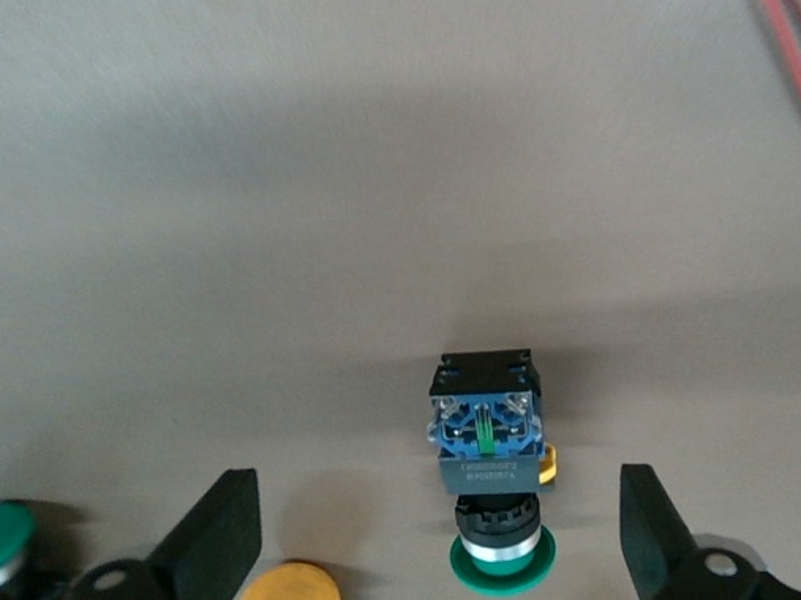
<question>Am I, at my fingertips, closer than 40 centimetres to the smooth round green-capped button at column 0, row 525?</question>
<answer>yep</answer>
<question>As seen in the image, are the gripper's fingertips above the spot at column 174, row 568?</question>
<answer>yep</answer>
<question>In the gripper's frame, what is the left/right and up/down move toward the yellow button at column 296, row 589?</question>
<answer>left 6.3 centimetres, down 7.9 centimetres</answer>
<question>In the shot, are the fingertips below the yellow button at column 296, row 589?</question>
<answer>nope</answer>
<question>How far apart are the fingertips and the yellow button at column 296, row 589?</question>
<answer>12.3 centimetres</answer>
